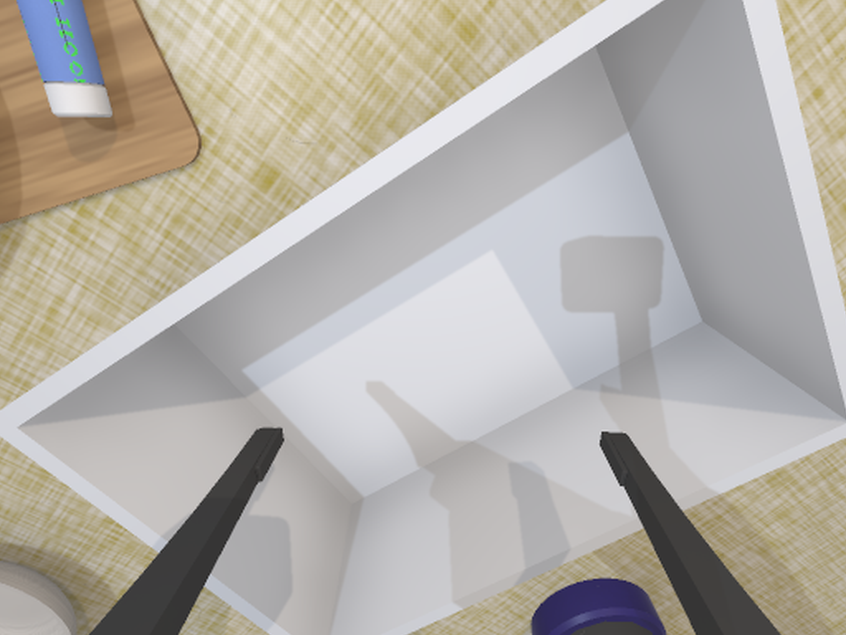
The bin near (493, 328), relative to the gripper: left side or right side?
Right

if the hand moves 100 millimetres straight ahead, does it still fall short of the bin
No

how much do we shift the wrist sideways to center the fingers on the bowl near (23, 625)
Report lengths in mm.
269 millimetres left

